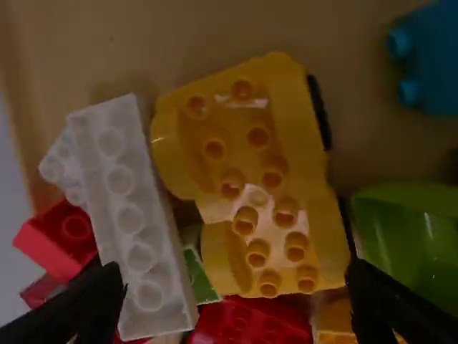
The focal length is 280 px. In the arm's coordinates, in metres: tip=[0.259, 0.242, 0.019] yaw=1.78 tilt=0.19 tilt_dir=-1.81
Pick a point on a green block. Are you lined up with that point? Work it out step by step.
Green block: pixel (198, 275)
Going straight down, the gripper lands at: (243, 245)
Gap right in the image ≈ -0.019 m
Gap up in the image ≈ -0.015 m
Image right, in the arm's axes = (cos(yaw), sin(yaw)) = (cos(1.78), sin(1.78)) = (-0.208, 0.978)
Image up, in the arm's axes = (-sin(yaw), cos(yaw)) = (-0.978, -0.208)
Move = gap right × image right + gap up × image up = -0.019 × (-0.208, 0.978) + (-0.015) × (-0.978, -0.208) = (0.019, -0.015) m
Goal = tip + move = (0.259, 0.242) + (0.019, -0.015) = (0.278, 0.227) m
Length of the move = √(0.019² + (-0.015)²) = 0.024 m
Lined up (within 0.02 m)? 0.024 ≥ 0.02, so no
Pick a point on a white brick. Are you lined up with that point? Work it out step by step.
White brick: pixel (130, 218)
Going straight down, the gripper lands at: (243, 245)
Gap right in the image ≈ -0.049 m
Gap up in the image ≈ 0.007 m
Image right, in the arm's axes = (cos(yaw), sin(yaw)) = (cos(1.78), sin(1.78)) = (-0.208, 0.978)
Image up, in the arm's axes = (-sin(yaw), cos(yaw)) = (-0.978, -0.208)
Move = gap right × image right + gap up × image up = -0.049 × (-0.208, 0.978) + 0.007 × (-0.978, -0.208) = (0.003, -0.049) m
Goal = tip + move = (0.259, 0.242) + (0.003, -0.049) = (0.262, 0.193) m
Length of the move = √(0.003² + (-0.049)²) = 0.049 m
Lined up (within 0.02 m)? 0.049 ≥ 0.02, so no
